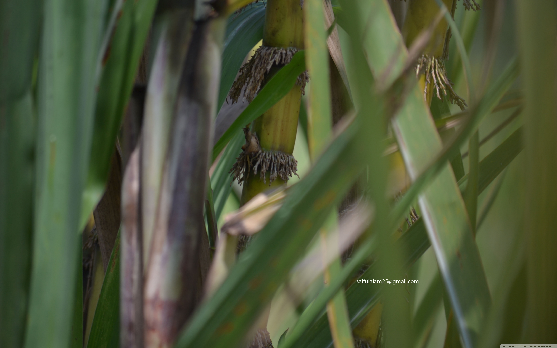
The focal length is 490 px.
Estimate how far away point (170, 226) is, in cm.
21.2
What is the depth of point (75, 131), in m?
0.20
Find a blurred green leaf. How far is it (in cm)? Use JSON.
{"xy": [264, 98], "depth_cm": 34.0}
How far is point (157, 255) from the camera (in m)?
0.21
